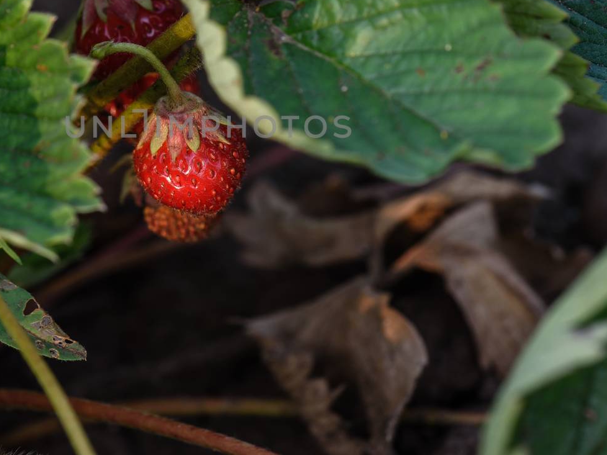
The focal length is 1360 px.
Farther one, point (x=419, y=130) or point (x=355, y=349)?

Point (x=355, y=349) sits farther back.

Less than 13 cm from the camera: is that where the ripe strawberry located at (x=189, y=156) is? (yes/no)

No

does the camera sit more than 40 cm from the serrated green leaf located at (x=389, y=69)
(yes/no)

No

i need the depth for point (x=305, y=45)
In cm, please.

About 24.0 cm.

Tell me the distance from the camera to point (x=290, y=53). In cm, please.

It's about 23.8 cm away.

Find the distance between the serrated green leaf located at (x=389, y=69) and the ripe strawberry located at (x=189, y=156). In cm, please.

About 5.0 cm.

what's the real distance point (x=419, y=130) to point (x=290, y=53)
In cm, please.

Around 2.9 cm, point to point.

